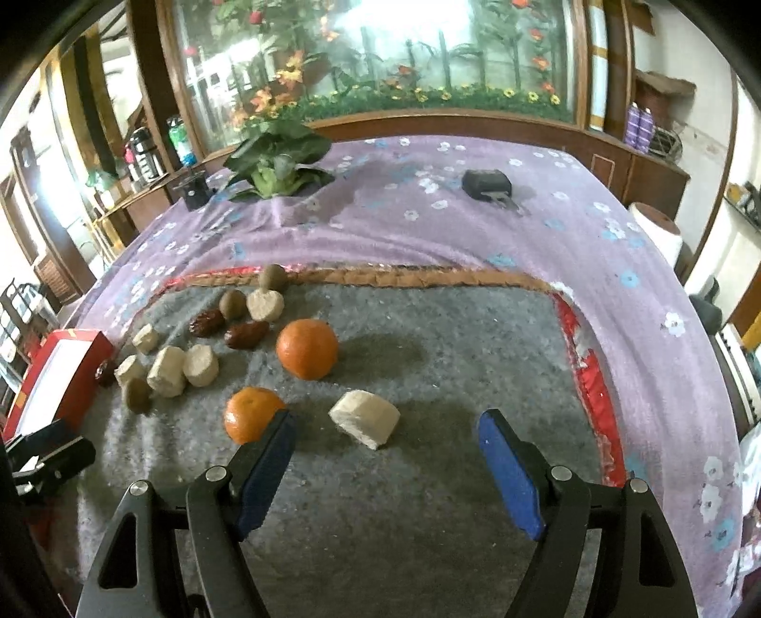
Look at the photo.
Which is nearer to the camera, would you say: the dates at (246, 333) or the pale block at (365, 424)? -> The pale block is closest.
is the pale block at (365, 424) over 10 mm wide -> yes
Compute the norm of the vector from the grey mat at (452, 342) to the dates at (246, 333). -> I'd say 13.1 cm.
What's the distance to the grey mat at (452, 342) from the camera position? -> It's 16.8 cm away.
